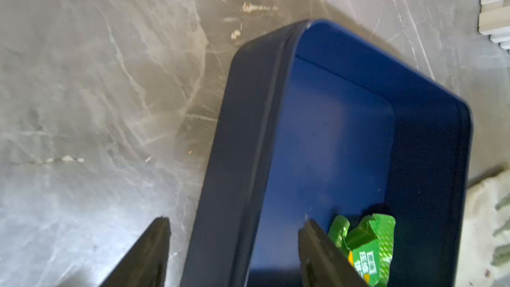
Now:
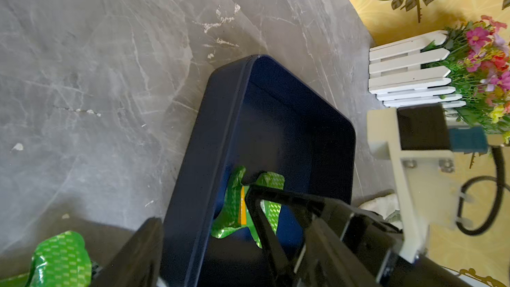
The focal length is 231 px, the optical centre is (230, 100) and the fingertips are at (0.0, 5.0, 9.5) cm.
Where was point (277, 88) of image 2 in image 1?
[337, 61]
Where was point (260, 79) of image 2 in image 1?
[312, 52]
